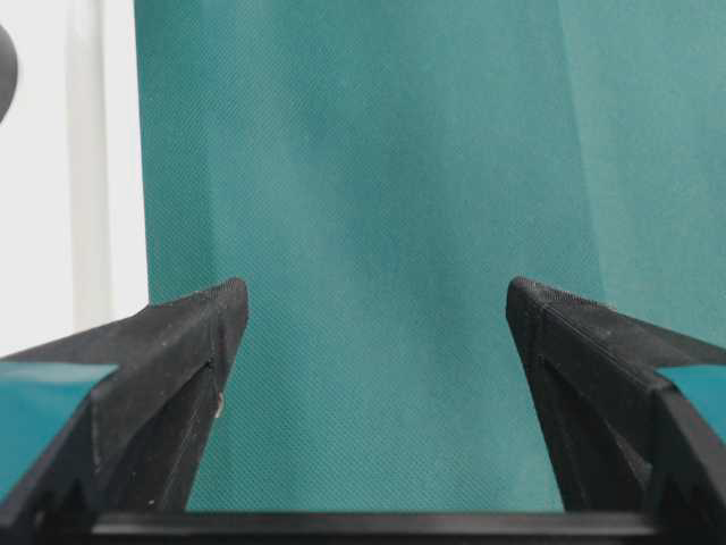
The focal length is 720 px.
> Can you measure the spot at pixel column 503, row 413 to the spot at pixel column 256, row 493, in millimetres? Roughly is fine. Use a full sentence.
The spot at pixel column 503, row 413 and the spot at pixel column 256, row 493 are 86 mm apart.
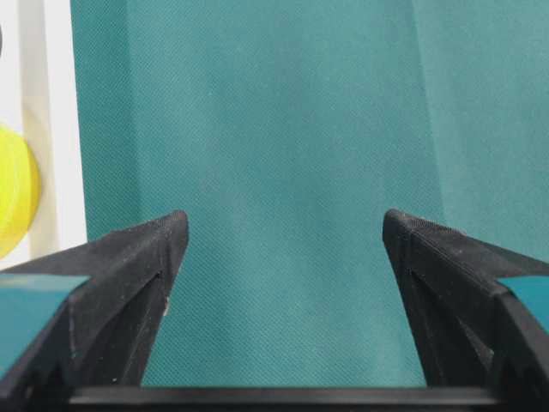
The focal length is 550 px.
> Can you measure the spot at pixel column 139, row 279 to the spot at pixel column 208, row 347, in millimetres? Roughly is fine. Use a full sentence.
The spot at pixel column 139, row 279 and the spot at pixel column 208, row 347 are 120 mm apart.
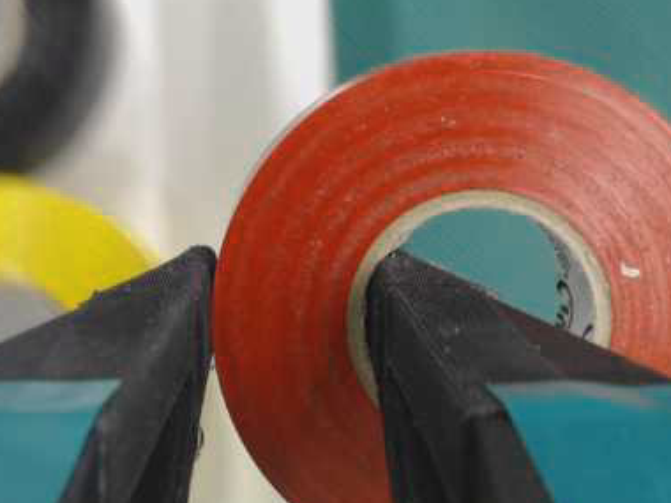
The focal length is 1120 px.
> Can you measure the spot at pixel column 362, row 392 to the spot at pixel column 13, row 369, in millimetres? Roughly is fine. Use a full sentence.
The spot at pixel column 362, row 392 and the spot at pixel column 13, row 369 are 51 mm apart.
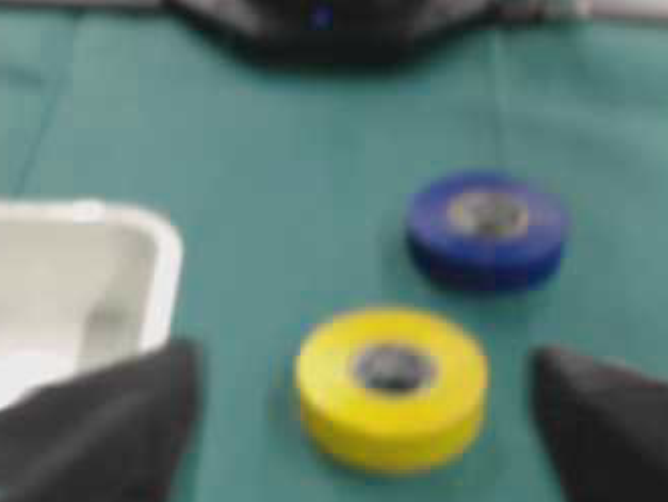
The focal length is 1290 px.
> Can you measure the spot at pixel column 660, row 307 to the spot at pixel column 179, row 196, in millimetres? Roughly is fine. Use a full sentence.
The spot at pixel column 660, row 307 and the spot at pixel column 179, row 196 are 234 mm apart.
